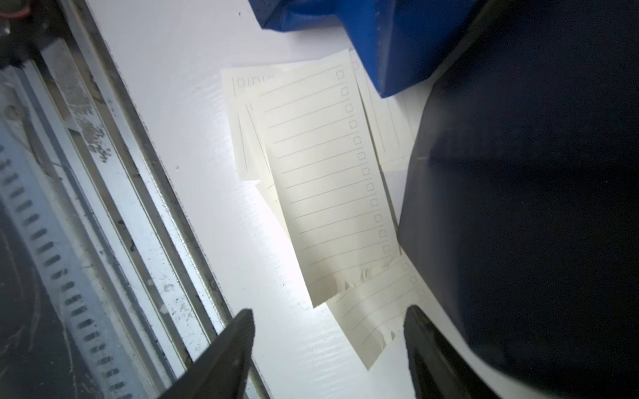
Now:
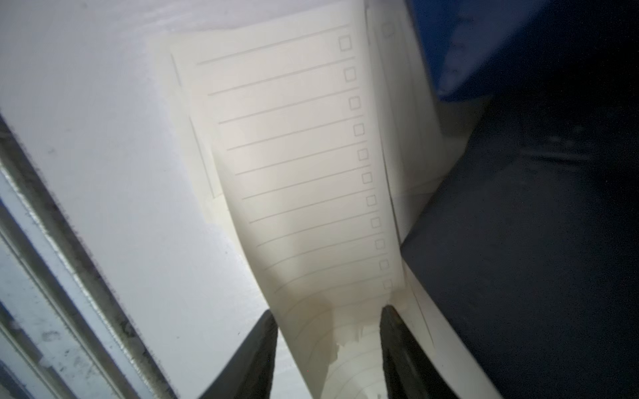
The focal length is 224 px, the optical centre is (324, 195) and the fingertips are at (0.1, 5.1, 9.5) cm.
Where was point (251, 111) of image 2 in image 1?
[288, 119]
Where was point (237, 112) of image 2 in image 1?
[280, 120]
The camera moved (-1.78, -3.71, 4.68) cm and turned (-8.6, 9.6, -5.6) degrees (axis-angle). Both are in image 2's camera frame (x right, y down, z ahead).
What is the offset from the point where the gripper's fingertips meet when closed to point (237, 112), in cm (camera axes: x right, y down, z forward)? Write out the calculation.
In image 1: (280, 120)
Lens distortion: small, but non-square pixels can throw off triangulation
Depth by eye ≈ 9.0 cm
Right of the camera ≈ -3.5 cm
Down from the camera ≈ -3.1 cm
Offset = (right, down, depth) − fingertips = (-3.5, -3.1, 9.0) − (0.1, 5.1, 9.5) = (-3.6, -8.2, -0.5) cm
Is that point where the fingertips would close? no
